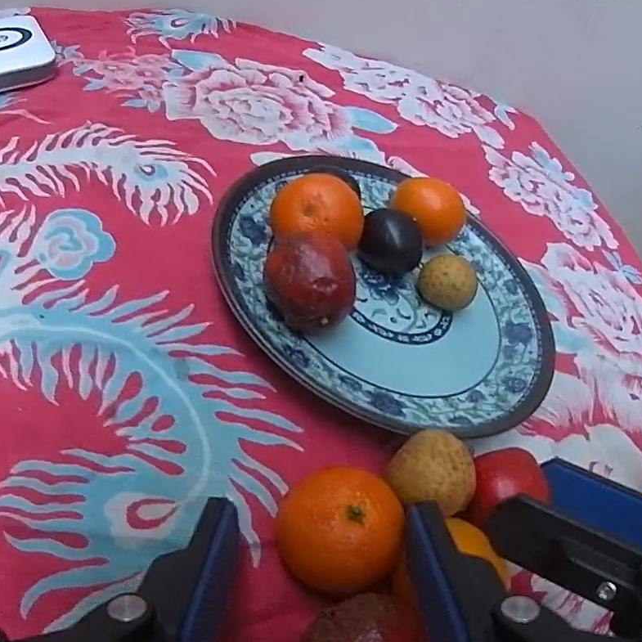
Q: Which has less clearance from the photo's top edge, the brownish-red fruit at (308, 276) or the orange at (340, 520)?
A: the brownish-red fruit
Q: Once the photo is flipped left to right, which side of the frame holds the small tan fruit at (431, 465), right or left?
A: left
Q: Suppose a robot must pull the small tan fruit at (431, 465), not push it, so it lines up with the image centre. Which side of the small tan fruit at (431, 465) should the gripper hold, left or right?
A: left
